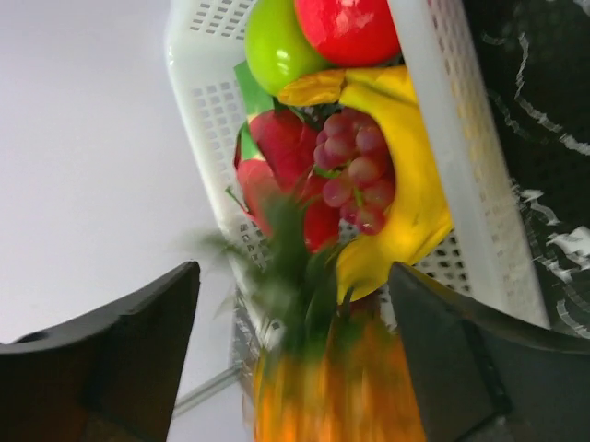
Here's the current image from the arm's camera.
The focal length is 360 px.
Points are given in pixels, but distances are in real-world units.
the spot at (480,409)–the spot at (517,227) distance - 16.3 cm
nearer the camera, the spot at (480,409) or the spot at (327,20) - The spot at (480,409)
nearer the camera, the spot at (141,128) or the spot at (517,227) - The spot at (517,227)
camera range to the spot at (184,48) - 31.7 cm
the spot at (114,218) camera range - 43.7 cm
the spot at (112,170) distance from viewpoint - 39.3 cm
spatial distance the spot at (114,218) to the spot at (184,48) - 22.7 cm
